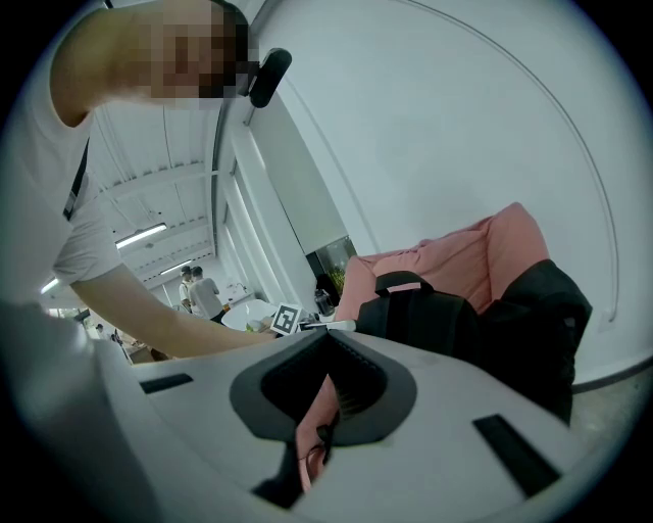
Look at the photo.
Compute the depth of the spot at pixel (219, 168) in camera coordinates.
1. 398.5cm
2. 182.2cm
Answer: 2
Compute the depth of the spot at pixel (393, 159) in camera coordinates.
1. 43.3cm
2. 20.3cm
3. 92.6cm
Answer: 1
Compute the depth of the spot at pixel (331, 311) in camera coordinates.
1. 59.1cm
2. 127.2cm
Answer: 2
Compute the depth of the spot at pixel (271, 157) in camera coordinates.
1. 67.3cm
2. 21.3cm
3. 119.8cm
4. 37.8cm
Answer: 3
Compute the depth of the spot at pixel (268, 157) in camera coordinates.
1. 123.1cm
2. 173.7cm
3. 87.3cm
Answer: 1
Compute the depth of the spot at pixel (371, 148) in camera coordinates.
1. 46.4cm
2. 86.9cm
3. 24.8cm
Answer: 1
